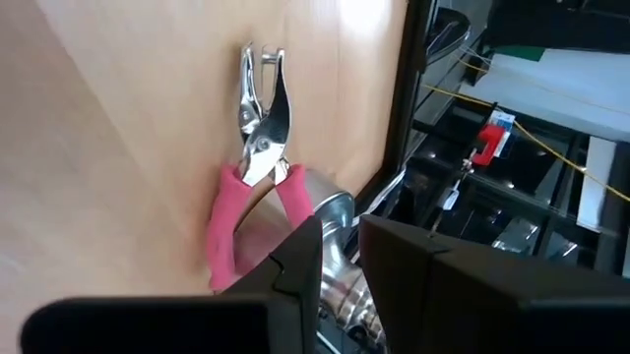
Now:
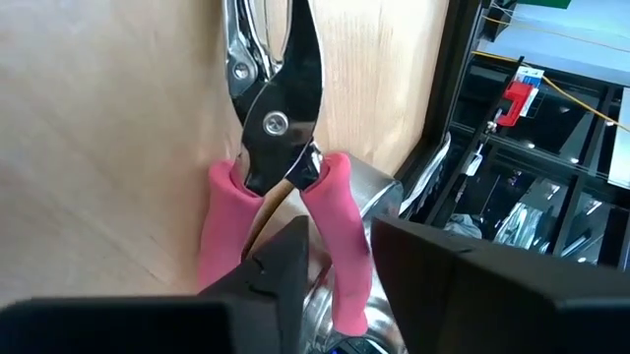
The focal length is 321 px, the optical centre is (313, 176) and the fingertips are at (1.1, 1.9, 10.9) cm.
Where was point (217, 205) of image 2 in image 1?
[224, 189]
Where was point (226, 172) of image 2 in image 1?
[232, 170]
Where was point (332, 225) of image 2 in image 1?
[293, 210]
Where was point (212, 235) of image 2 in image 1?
[219, 208]
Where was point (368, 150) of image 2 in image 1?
[331, 171]
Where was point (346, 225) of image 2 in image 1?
[302, 211]
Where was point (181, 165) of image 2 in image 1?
[205, 165]
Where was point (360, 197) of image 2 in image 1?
[314, 194]
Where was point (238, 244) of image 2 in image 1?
[234, 216]
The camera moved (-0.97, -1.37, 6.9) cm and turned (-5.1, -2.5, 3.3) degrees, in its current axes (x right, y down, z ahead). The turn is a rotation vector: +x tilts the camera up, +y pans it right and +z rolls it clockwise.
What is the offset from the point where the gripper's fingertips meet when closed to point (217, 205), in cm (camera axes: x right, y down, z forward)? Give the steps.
Match in image 1: (224, 189)
Lens distortion: small
Corrected for the turn = (224, 189) rotated by (5.1, 2.5, -3.3) degrees = (239, 165)
Parallax in y = 165 − 205 = -40 px
Pixels from centre = 165 − 176 = -11 px
Depth = (focal length × move down − pixels from centre × move ahead) / parallax = (321 × (-1.37) − (-11) × 6.9) / (-40) = (-439.77 − (-75.9)) / (-40) = -363.87 / (-40) = 9.1 cm
Right of the camera = (x − centre x) × depth / focal length = (217 − 313) × 9.1 / 321 = -2.7 cm
Down from the camera = (y − centre y) × depth / focal length = (205 − 176) × 9.1 / 321 = 0.8 cm
From the fingertips = (right, down, depth) − fingertips = (-2.7, 0.8, 9.1) − (1.1, 1.9, 10.9) = (-3.8, -1.1, -1.8) cm
Between the fingers? maybe
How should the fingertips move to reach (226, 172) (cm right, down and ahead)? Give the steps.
Match in image 1: (232, 170)
Lens distortion: small
Corrected for the turn = (232, 170) rotated by (5.1, 2.5, -3.3) degrees = (245, 146)
Parallax in y = 146 − 172 = -26 px
Pixels from centre = 146 − 176 = -30 px
Depth = (focal length × move down − pixels from centre × move ahead) / parallax = (321 × (-1.37) − (-30) × 6.9) / (-26) = (-439.77 − (-207)) / (-26) = -232.77 / (-26) = 9.0 cm
Right of the camera = (x − centre x) × depth / focal length = (226 − 313) × 9.0 / 321 = -2.4 cm
Down from the camera = (y − centre y) × depth / focal length = (172 − 176) × 9.0 / 321 = -0.1 cm
From the fingertips = (right, down, depth) − fingertips = (-2.4, -0.1, 9.0) − (1.1, 1.9, 10.9) = (-3.5, -2.0, -1.9) cm
Between the fingers? no
